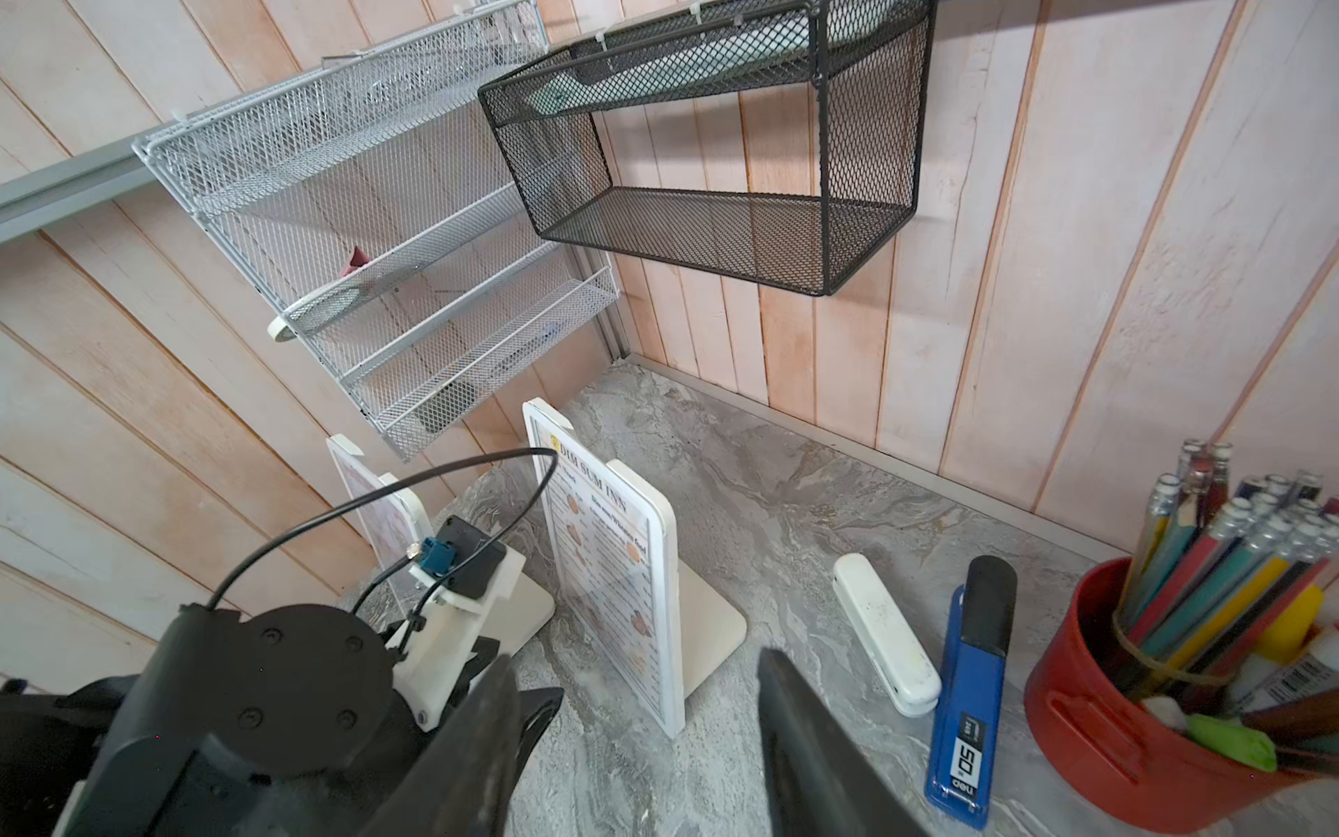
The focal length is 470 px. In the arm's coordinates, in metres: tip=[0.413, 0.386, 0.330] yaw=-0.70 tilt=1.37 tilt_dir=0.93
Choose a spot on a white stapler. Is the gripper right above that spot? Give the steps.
White stapler: at (883, 637)
Spot straight below the gripper: below the picture
Offset right in the picture ≈ 0.099 m
Offset up in the picture ≈ 0.128 m
Picture right, in the arm's axes = (cos(yaw), sin(yaw)) = (cos(-0.70), sin(-0.70)) = (0.765, -0.644)
Picture up, in the arm's axes = (-sin(yaw), cos(yaw)) = (0.644, 0.765)
Move = offset right × picture right + offset up × picture up = 0.099 × (0.765, -0.644) + 0.128 × (0.644, 0.765) = (0.158, 0.034) m
Target = tip + move = (0.413, 0.386) + (0.158, 0.034) = (0.571, 0.420) m
Distance to move = √(0.158² + 0.034²) = 0.162 m
Lined up (within 0.02 m)? 0.162 ≥ 0.02, so no
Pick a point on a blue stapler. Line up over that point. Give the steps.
Blue stapler: at (971, 690)
Spot straight below the gripper: below the picture
Offset right in the picture ≈ 0.137 m
Offset up in the picture ≈ 0.088 m
Picture right, in the arm's axes = (cos(yaw), sin(yaw)) = (cos(-0.70), sin(-0.70)) = (0.765, -0.644)
Picture up, in the arm's axes = (-sin(yaw), cos(yaw)) = (0.644, 0.765)
Move = offset right × picture right + offset up × picture up = 0.137 × (0.765, -0.644) + 0.088 × (0.644, 0.765) = (0.161, -0.021) m
Target = tip + move = (0.413, 0.386) + (0.161, -0.021) = (0.574, 0.365) m
Distance to move = √(0.161² + (-0.021)²) = 0.162 m
Lined up to begin with (within 0.02 m)? 0.162 ≥ 0.02, so no
